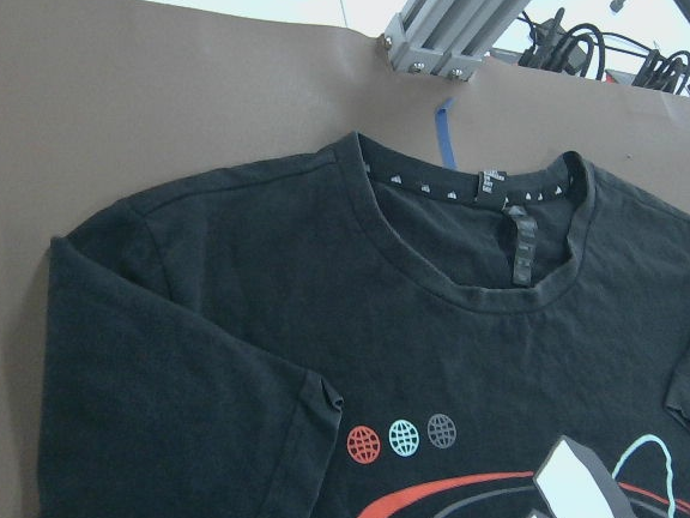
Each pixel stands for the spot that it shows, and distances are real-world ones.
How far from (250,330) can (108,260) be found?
0.244 ft

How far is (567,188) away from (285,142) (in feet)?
0.709

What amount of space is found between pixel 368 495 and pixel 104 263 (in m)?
0.166

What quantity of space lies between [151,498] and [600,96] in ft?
1.491

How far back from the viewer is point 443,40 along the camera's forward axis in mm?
365

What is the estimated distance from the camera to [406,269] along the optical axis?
1.056 ft

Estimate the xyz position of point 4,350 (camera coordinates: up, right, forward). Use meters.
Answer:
(-0.039, -0.145, 0.236)

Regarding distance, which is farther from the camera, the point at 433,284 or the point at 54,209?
the point at 433,284

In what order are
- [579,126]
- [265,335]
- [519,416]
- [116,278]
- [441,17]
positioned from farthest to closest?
[579,126] > [441,17] > [519,416] > [265,335] > [116,278]

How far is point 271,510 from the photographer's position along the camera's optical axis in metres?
0.241

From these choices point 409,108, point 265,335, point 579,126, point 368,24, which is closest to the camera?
point 265,335

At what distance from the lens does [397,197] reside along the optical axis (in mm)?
345

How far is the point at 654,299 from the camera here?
40.2 centimetres

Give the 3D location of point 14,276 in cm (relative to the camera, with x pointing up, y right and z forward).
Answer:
(-0.8, -14.7, 24.9)

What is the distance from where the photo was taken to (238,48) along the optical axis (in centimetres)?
34.5

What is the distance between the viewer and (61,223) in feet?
0.870

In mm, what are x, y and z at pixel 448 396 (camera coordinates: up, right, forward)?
(-75, 57, 304)

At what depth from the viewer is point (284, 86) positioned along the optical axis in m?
0.348

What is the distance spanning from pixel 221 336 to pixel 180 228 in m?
0.058

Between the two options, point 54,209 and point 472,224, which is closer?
point 54,209

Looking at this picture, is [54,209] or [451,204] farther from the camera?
[451,204]

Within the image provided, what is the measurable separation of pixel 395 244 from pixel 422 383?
0.079 metres

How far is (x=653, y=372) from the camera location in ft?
1.227
